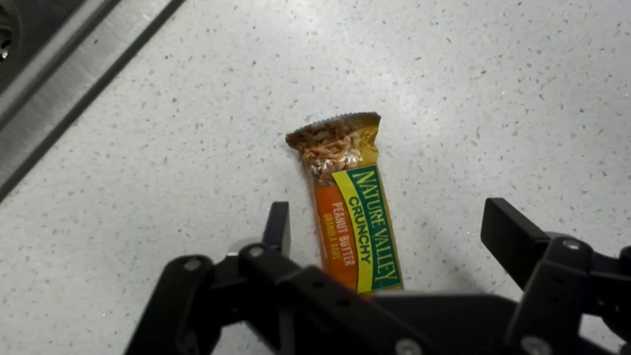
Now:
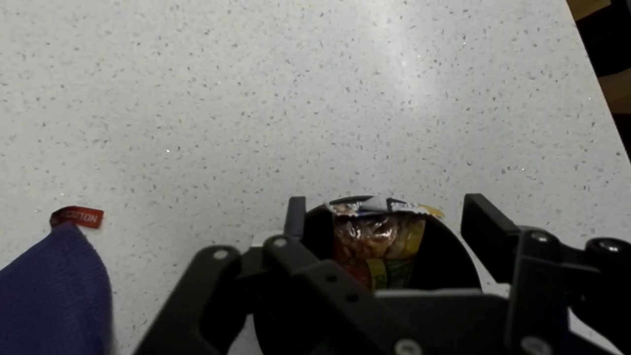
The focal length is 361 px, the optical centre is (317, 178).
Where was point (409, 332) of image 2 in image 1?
on the gripper
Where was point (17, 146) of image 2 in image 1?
out of view
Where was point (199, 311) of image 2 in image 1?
on the gripper
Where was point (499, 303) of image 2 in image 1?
on the gripper
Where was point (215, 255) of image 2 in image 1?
on the gripper
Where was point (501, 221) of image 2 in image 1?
on the gripper
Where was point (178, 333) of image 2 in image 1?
on the gripper
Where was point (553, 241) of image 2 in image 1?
on the gripper
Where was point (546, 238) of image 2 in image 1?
on the gripper
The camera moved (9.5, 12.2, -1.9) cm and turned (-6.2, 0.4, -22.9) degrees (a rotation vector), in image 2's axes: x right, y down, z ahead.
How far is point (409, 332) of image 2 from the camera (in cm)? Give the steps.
Same point in image 1: it moves with the camera, so can't triangulate
Depth ≈ 7.4 cm
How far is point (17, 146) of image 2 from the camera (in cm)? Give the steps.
Same point in image 1: out of view, so can't triangulate
Depth ≈ 24.6 cm
